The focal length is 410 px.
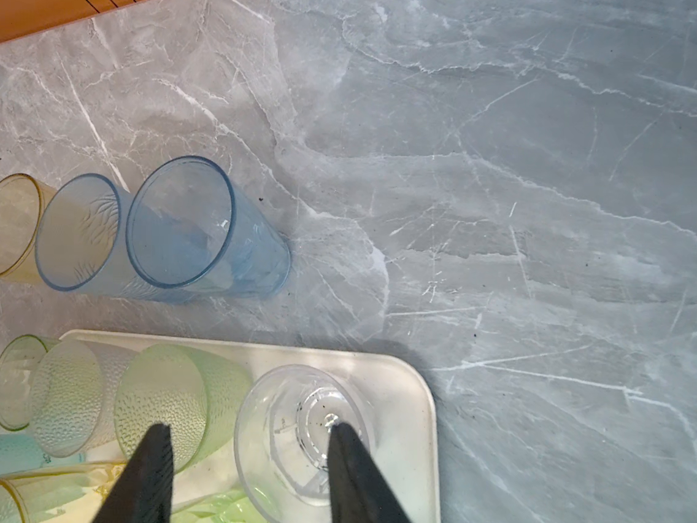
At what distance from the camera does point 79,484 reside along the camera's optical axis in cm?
28.1

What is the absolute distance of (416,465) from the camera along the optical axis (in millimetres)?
324

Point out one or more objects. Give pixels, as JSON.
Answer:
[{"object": "clear glass", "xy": [299, 445]}]

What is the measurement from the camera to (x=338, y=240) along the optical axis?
371mm

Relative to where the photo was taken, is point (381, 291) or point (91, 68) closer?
point (381, 291)

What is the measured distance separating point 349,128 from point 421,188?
87 millimetres

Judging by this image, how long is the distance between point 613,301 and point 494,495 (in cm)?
14.4

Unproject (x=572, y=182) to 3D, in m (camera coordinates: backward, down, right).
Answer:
(-0.344, -0.058, 0.158)

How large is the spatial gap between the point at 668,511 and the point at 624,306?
108mm

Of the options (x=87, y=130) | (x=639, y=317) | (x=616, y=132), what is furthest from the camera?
(x=87, y=130)

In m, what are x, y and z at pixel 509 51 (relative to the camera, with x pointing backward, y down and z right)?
(-0.372, -0.168, 0.132)

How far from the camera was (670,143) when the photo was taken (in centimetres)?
33.7

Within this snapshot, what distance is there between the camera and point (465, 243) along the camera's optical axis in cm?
35.1

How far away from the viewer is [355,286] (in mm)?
361

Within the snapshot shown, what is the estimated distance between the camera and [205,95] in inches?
17.15

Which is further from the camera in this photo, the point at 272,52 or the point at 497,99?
the point at 272,52

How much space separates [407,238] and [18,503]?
12.49 inches

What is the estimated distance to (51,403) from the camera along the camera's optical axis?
0.938 ft
